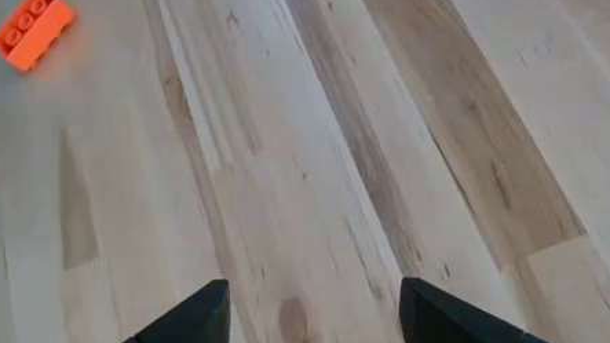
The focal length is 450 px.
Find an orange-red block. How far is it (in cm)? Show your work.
Position in the image: (41, 17)
Edges: (13, 13), (49, 43)
Apparent size = √((49 - 13)² + (43 - 13)²) = 47 px
True size ≈ 3.8 cm
Depth = focal length · true size / apparent size = 450 · 3.8 / 47 = 36.4 cm
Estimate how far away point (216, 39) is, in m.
0.309
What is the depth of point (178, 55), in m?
0.318
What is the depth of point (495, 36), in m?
0.245
